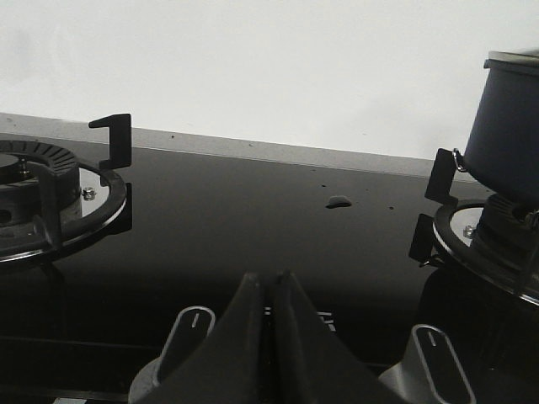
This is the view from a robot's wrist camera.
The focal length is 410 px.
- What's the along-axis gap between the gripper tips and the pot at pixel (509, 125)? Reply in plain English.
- The forward distance from the fingertips along the gripper's axis to the pot at pixel (509, 125) is 175 millimetres.
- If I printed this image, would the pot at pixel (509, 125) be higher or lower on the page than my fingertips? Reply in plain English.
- The pot at pixel (509, 125) is higher in the image.
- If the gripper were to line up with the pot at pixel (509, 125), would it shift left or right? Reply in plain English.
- The pot at pixel (509, 125) is positioned to the gripper's right.
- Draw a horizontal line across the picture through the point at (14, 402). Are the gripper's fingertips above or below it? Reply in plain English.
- The gripper's fingertips appear above the point at (14, 402) in the picture.
